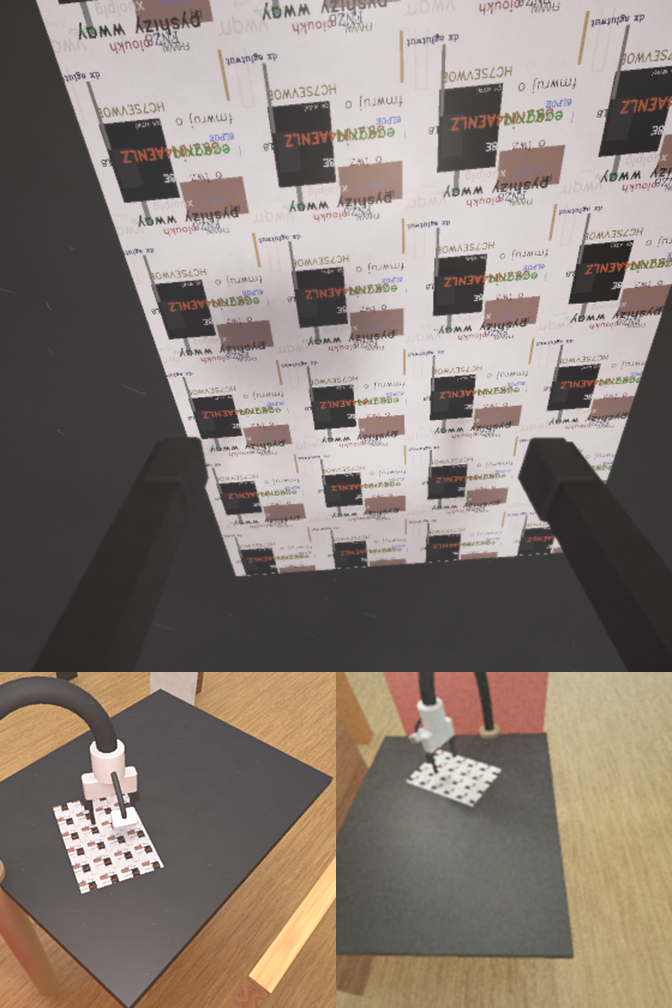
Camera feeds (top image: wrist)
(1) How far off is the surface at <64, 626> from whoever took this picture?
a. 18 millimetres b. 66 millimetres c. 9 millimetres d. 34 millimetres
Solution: b
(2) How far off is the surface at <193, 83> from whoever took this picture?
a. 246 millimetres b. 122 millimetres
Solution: b
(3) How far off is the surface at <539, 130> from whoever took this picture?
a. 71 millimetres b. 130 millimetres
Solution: b
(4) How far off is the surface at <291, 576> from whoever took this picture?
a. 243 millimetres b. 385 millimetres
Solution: a
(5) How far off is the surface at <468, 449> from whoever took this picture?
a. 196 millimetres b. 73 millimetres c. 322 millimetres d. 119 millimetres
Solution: a
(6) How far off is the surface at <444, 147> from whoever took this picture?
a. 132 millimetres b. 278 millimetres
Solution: a
